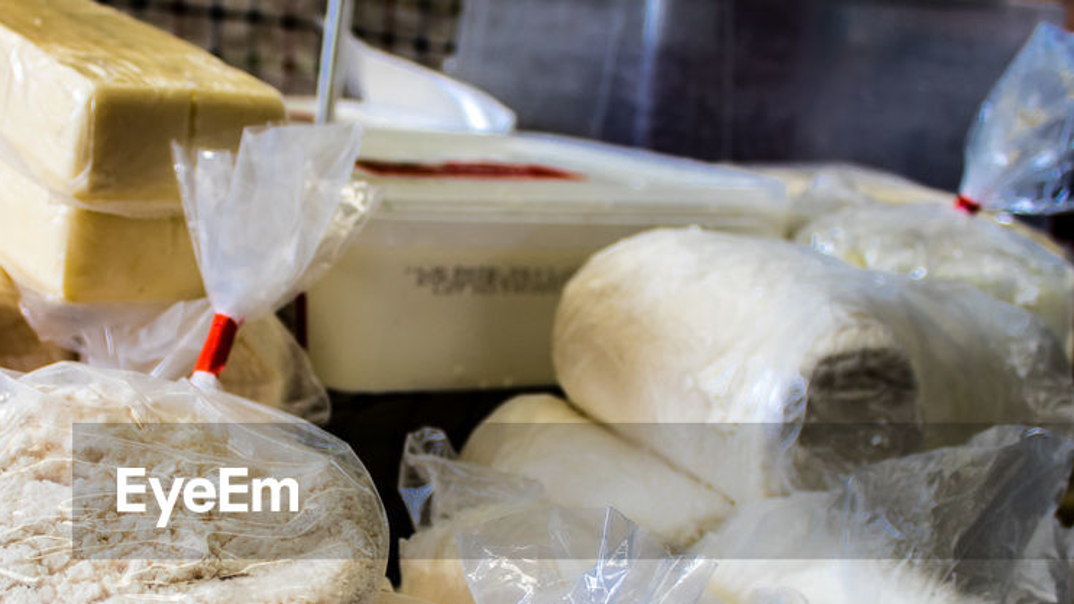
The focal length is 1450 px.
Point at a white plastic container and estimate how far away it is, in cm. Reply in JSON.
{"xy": [497, 251], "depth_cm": 75.3}
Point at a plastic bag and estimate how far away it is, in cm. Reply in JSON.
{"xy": [125, 568], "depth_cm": 48.7}
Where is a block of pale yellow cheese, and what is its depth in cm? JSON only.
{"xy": [70, 84], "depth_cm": 58.8}
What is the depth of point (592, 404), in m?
0.723
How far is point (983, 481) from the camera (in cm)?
59.2
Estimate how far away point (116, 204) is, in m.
0.601
